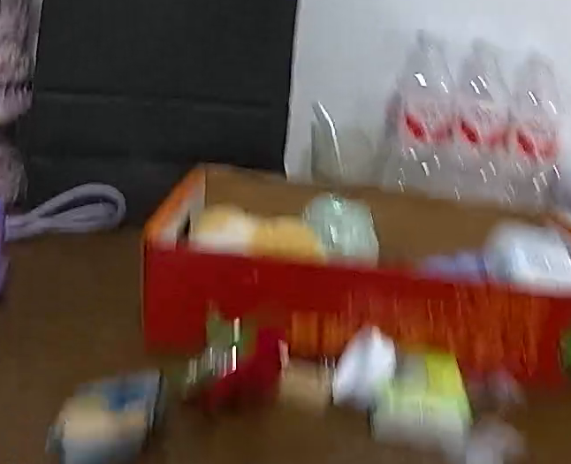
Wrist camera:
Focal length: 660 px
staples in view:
No.
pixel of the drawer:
No drawer visible.
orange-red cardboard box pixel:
x=395, y=312
